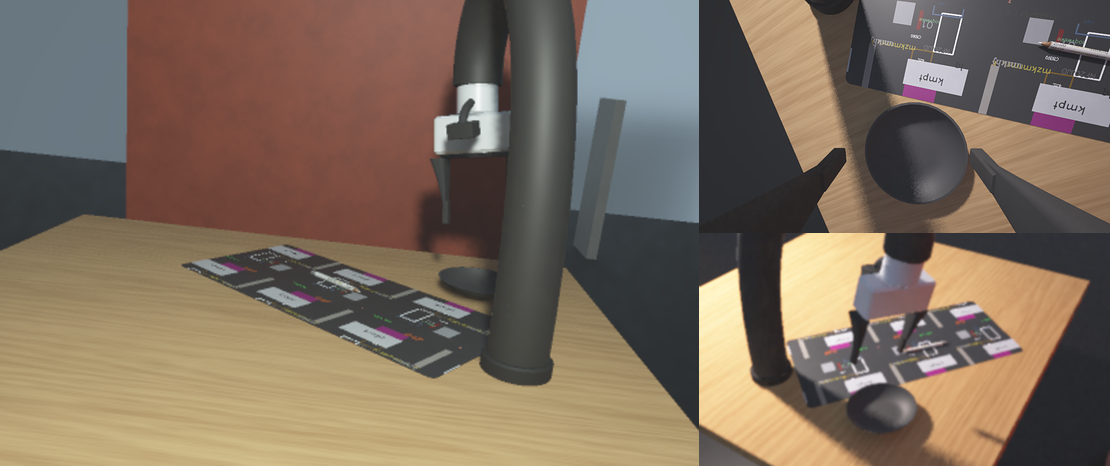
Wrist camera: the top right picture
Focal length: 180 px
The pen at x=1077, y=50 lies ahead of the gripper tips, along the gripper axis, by 9.7 centimeters.
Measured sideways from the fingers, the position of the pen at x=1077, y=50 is 19.8 centimeters to the right.
